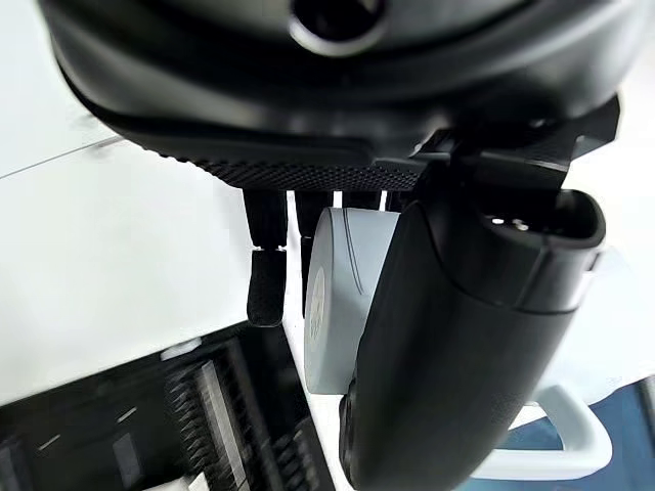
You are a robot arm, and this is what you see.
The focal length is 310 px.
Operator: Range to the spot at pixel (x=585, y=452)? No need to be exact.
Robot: About 11 centimeters.
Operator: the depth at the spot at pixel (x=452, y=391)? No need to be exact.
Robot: Around 6 centimeters.
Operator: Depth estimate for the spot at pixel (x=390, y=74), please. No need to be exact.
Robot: Around 4 centimeters.
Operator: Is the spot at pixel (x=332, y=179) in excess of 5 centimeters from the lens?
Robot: yep
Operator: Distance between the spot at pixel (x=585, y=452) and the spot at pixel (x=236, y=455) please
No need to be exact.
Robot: approx 39 centimeters
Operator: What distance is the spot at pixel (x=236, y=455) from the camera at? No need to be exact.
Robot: 38 centimeters, roughly.
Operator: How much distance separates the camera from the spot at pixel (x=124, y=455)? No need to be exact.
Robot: Depth: 38 centimeters.
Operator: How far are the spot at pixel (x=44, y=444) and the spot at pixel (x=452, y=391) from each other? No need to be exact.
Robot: About 55 centimeters apart.
